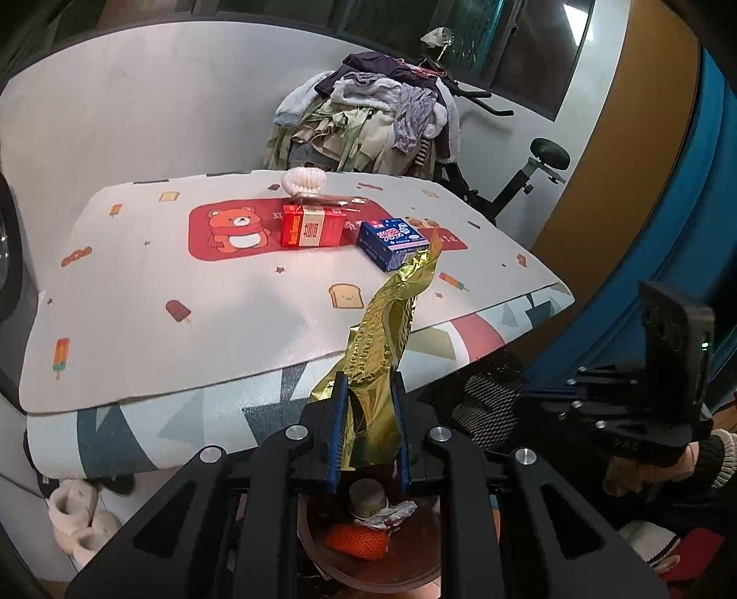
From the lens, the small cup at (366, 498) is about 46.7 cm away.
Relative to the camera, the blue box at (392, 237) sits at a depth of 40.7 cm.
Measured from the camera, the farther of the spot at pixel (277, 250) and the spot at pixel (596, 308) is the spot at pixel (596, 308).
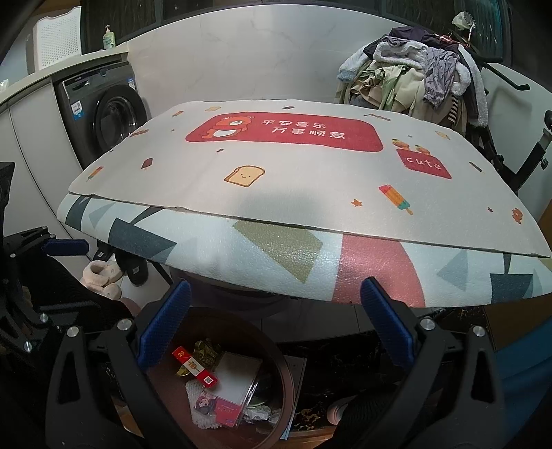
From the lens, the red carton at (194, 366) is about 27.7 cm away.
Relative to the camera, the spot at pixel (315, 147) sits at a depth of 31.3 cm.
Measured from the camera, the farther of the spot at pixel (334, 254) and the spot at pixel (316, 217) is the spot at pixel (316, 217).
